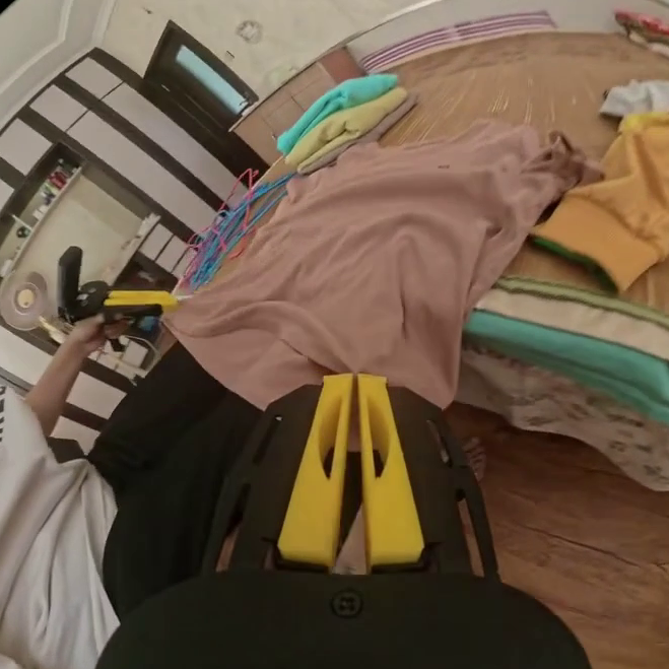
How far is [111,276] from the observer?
2.528 metres

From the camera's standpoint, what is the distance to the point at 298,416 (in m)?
0.091

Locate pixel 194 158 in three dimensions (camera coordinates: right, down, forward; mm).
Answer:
(-1612, -2096, 2809)

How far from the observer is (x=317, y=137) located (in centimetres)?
60.9

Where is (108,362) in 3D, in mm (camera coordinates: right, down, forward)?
(-2376, 207, 2439)

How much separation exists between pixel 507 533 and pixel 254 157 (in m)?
3.766

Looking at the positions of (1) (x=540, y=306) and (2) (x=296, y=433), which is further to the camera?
(1) (x=540, y=306)

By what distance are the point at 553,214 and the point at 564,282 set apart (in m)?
0.072

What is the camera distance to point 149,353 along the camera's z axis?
2665mm

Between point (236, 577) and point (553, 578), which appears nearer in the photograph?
point (236, 577)

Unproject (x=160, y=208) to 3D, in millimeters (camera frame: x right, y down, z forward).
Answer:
(-1888, -1441, 2689)

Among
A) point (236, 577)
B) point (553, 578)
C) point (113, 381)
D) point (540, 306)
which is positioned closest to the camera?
point (236, 577)

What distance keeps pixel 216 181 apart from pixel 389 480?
12.417 ft

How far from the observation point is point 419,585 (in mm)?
39

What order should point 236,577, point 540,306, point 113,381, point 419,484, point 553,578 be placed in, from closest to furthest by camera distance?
point 236,577 < point 419,484 < point 540,306 < point 553,578 < point 113,381

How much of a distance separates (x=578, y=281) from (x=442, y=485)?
0.706 ft

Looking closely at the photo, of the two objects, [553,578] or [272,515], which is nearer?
[272,515]

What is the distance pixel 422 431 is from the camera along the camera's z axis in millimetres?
83

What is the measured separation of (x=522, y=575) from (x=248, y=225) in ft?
3.462

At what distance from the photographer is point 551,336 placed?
0.178 m

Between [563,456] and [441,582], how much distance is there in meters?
0.665

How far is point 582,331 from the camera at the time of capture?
16.3cm

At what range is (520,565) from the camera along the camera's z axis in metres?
0.376
